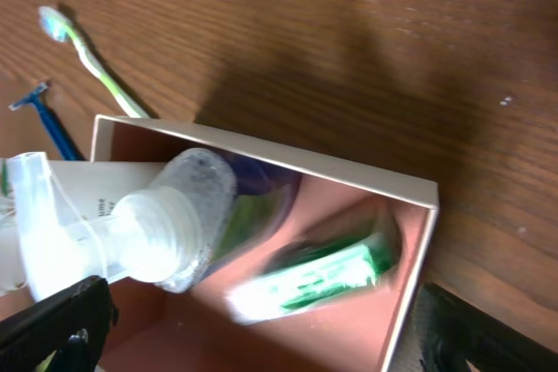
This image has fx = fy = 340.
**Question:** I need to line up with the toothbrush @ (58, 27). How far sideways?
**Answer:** Approximately 0.201m to the left.

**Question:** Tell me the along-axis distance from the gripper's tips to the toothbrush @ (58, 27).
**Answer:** About 0.291m along the axis.

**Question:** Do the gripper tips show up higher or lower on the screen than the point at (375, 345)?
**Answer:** The gripper tips are higher in the camera image.

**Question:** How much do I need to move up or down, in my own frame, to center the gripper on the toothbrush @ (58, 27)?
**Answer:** Approximately 0.076m up.

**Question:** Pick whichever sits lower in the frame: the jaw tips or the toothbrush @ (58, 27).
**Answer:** In the frame, the jaw tips appear lower than the toothbrush @ (58, 27).

